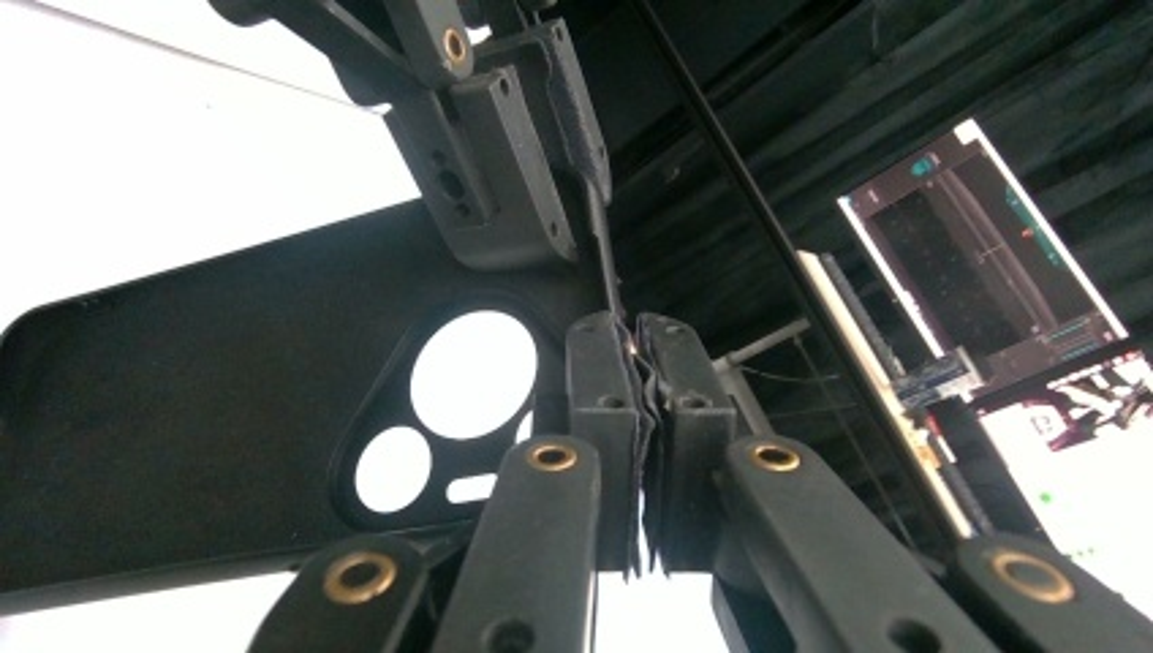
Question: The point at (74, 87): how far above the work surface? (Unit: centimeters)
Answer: Relative to the work surface, the height of the point at (74, 87) is 0 cm.

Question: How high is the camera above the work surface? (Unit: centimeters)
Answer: The lens's height over the work surface is 21 cm.

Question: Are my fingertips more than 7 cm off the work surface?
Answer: Yes.

